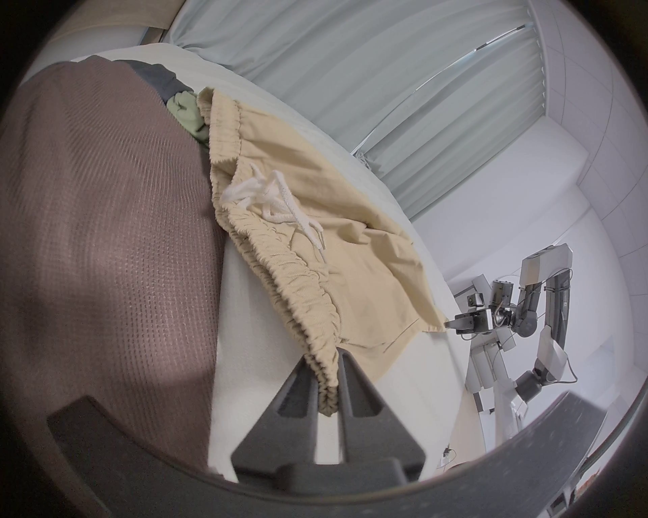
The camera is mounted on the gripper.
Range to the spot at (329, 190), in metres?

0.178 metres.

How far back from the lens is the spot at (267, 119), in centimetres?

Its depth is about 13.3 centimetres.

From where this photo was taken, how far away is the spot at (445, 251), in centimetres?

Roughly 185.2 centimetres.

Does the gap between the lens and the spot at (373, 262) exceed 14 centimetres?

Yes.

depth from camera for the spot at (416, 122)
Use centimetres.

102.7 centimetres from the camera.

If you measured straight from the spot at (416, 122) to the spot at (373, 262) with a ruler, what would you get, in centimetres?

Around 144.9 centimetres, point to point.

